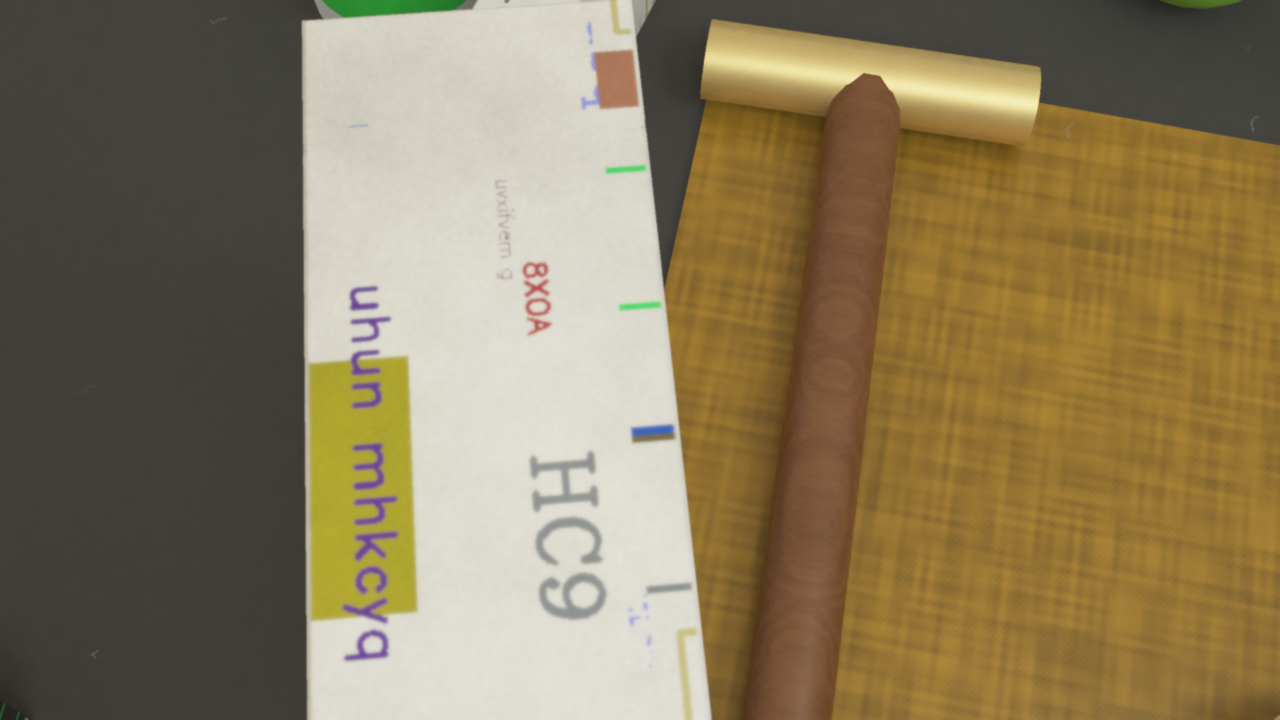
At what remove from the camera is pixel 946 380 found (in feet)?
1.657

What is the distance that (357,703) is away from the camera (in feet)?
0.793

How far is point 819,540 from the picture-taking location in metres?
0.456

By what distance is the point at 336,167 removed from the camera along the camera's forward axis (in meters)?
0.280

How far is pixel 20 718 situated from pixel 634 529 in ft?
0.893

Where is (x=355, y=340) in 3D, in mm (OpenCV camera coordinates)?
(-48, -3, 266)

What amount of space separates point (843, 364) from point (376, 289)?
9.23 inches

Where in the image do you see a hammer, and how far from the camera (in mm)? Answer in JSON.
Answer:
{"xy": [840, 307], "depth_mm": 487}

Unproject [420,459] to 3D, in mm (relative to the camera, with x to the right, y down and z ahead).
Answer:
(-36, 16, 258)

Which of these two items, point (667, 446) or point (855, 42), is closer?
point (667, 446)

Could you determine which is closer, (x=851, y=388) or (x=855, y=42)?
(x=851, y=388)

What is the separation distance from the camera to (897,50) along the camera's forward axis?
52.7 centimetres

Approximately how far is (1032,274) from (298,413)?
0.241 meters

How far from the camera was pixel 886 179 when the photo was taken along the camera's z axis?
0.511m

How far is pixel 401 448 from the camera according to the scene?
259mm

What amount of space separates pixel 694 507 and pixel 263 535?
132 mm

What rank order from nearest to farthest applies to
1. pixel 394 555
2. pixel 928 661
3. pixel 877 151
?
pixel 394 555
pixel 928 661
pixel 877 151

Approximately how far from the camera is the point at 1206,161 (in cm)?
54.0
